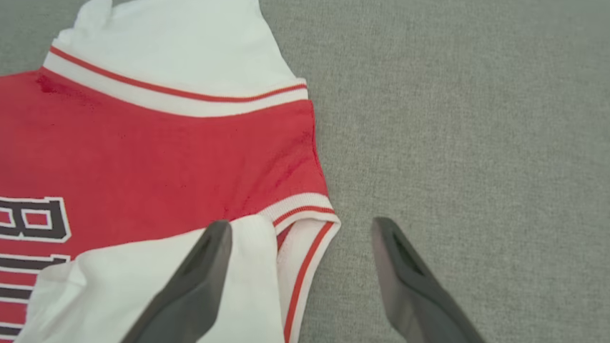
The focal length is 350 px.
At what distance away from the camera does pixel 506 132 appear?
0.751 feet

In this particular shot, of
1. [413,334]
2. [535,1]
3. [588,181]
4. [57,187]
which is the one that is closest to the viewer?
[413,334]

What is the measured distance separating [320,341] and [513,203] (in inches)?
5.36

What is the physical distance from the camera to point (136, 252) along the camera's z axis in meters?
0.176

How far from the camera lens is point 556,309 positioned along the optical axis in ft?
0.605

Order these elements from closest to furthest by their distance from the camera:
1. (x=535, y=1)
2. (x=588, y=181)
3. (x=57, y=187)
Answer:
(x=57, y=187) → (x=588, y=181) → (x=535, y=1)

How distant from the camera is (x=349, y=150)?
0.701 ft

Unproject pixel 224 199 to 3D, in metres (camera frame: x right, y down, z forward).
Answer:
(-0.044, 0.015, 0.192)

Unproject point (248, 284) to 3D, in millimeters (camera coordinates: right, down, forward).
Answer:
(-27, 54, 163)

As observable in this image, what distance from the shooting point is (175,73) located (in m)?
0.221

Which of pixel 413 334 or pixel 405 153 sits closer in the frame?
pixel 413 334

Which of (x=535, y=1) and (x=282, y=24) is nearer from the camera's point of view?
(x=282, y=24)

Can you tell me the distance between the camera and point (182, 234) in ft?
0.604

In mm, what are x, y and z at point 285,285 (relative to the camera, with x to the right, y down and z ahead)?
(-10, 57, 172)

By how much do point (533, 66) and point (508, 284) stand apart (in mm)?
158

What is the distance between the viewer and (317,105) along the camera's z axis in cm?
22.6

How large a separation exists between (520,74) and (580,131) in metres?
0.053

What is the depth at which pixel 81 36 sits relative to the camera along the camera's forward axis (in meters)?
0.226

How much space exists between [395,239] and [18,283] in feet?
0.630

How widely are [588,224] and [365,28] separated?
18.6cm

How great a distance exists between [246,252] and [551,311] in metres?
0.162

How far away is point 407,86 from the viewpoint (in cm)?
23.8
